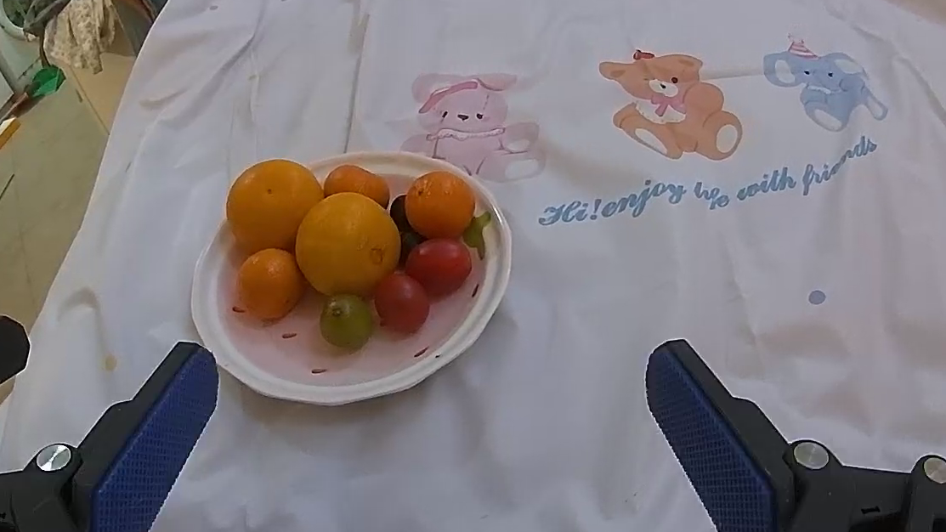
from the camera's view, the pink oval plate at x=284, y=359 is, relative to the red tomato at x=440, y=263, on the left.
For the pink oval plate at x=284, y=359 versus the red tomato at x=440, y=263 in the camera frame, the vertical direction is down.
